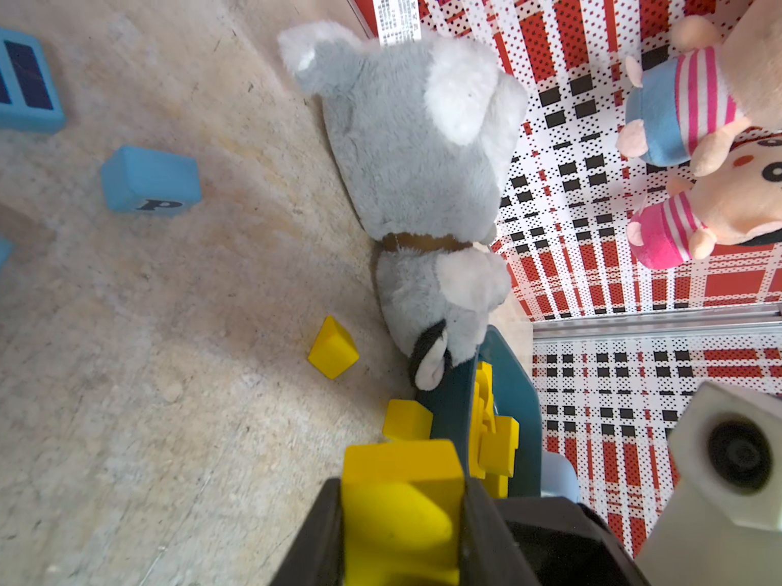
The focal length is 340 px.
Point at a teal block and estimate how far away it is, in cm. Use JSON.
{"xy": [152, 183], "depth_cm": 14.2}
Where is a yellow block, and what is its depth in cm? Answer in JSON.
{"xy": [332, 357], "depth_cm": 24.3}
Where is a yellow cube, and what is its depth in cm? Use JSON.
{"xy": [407, 417], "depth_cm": 28.9}
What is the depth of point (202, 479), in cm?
17.3
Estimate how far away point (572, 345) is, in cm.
80.3
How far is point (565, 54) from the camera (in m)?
0.374
